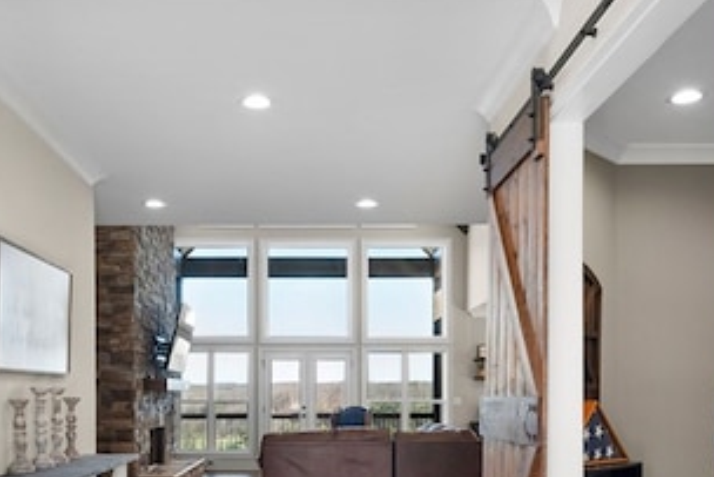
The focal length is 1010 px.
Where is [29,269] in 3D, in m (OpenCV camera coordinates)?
(-1.56, 0.15, 4.75)

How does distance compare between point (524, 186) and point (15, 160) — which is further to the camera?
point (15, 160)

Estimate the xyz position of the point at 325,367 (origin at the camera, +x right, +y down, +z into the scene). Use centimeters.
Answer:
(-44, 177, 1379)

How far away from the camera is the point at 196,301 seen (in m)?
13.7

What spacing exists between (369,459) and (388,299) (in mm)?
5585

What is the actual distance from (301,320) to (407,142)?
336 inches

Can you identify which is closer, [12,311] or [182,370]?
[12,311]

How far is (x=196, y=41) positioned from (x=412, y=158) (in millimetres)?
2285

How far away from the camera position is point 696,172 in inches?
221

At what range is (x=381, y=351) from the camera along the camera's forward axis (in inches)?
544

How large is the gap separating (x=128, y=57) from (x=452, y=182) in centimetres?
298

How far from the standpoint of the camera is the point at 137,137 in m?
5.35

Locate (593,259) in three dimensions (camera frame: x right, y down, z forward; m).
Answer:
(1.26, 0.11, 5.43)

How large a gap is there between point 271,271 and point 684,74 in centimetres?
1001

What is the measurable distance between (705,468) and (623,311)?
94 centimetres

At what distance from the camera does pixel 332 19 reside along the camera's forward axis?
12.0 feet

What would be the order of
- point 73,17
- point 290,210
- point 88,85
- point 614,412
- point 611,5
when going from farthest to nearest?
point 290,210, point 614,412, point 88,85, point 73,17, point 611,5

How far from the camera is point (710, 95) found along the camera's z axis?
14.9 ft

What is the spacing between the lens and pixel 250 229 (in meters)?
13.7

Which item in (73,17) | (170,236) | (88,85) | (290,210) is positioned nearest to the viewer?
(73,17)

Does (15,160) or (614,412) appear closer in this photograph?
(15,160)

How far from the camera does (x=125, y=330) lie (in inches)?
399

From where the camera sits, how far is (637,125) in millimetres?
5126
